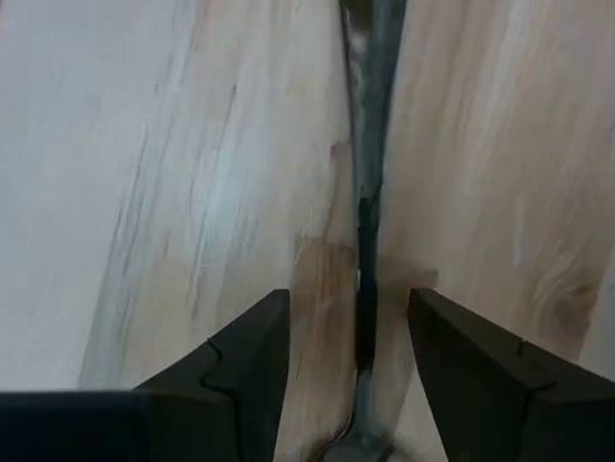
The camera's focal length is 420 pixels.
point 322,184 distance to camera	11.2cm
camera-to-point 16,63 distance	11.3cm
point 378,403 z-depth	11.3cm
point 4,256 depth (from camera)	11.5cm
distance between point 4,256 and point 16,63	5.2cm
